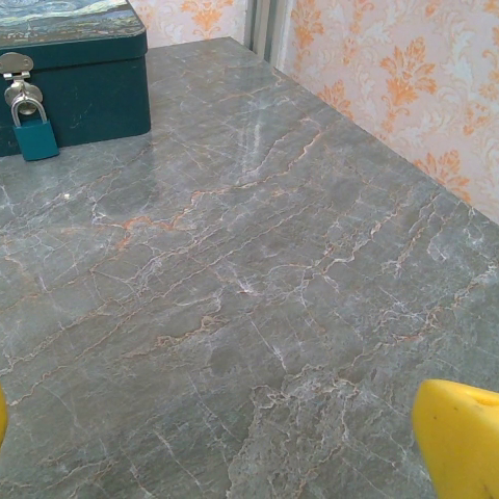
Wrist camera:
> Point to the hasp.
column 16, row 64
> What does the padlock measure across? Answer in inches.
~0.9 inches.
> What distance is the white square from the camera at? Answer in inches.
I'd need a view that shows the white square, and this one doesn't.
